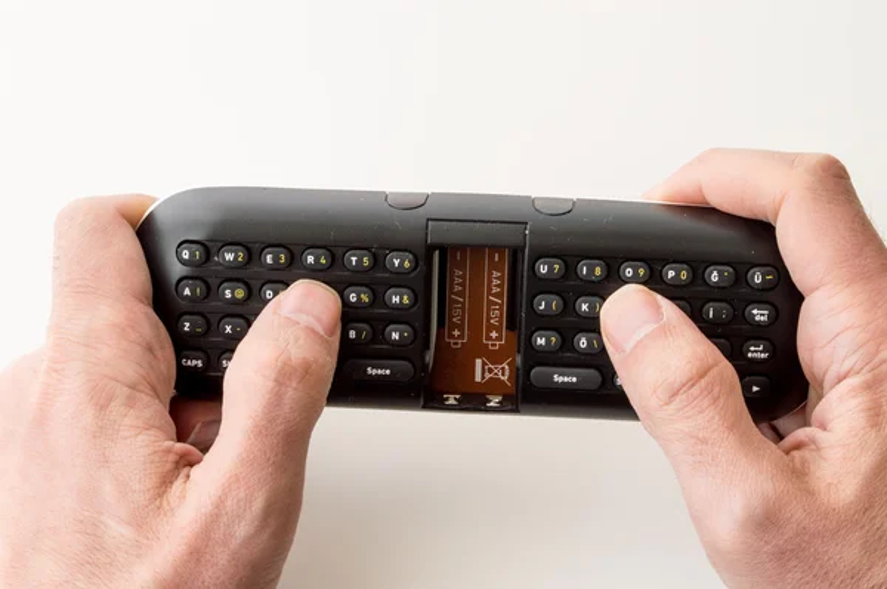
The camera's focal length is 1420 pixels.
I need the actual distance from the keyboard key seen at (565, 378) to the black remote control seen at (469, 289), not the on-screen one.
Answer: Approximately 3.8 centimetres.
How much is the distance from the battery label seen at (476, 326) to the spot at pixel (589, 79)?
Answer: Estimated: 10.6 centimetres.
Let me know the depth of the keyboard key seen at (565, 378).
Answer: It's 40.9 centimetres away.
The spot at pixel (549, 86) is how far from the camera?
Answer: The spot at pixel (549, 86) sits about 47.1 centimetres away.
